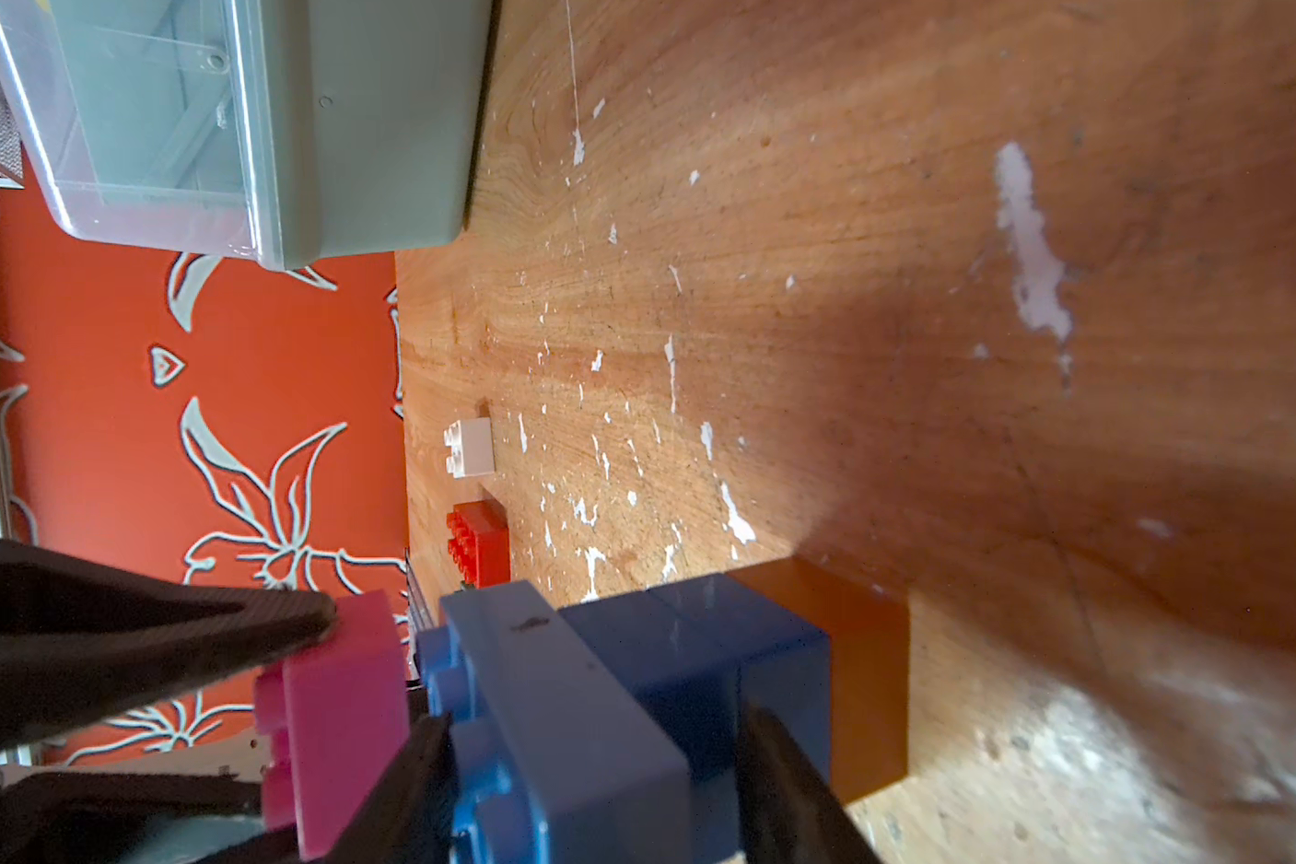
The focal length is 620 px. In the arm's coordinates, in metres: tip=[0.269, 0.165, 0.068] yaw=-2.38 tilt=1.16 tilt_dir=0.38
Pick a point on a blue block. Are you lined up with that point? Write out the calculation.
Blue block: pixel (728, 659)
Spot straight below the gripper: (807, 682)
Gap right in the picture: about 0.003 m
Gap up in the picture: about 0.010 m
Picture right, in the arm's axes = (cos(yaw), sin(yaw)) = (cos(-2.38), sin(-2.38)) = (-0.724, -0.690)
Picture up, in the arm's axes = (-sin(yaw), cos(yaw)) = (0.690, -0.724)
Move = gap right * picture right + gap up * picture up = 0.003 * (-0.724, -0.690) + 0.010 * (0.690, -0.724) = (0.005, -0.009) m
New position = tip + move = (0.269, 0.165) + (0.005, -0.009) = (0.274, 0.156) m
Length of the move = sqrt(0.005^2 + (-0.009)^2) = 0.010 m
Lined up (within 0.02 m)? 0.010 < 0.02, so yes
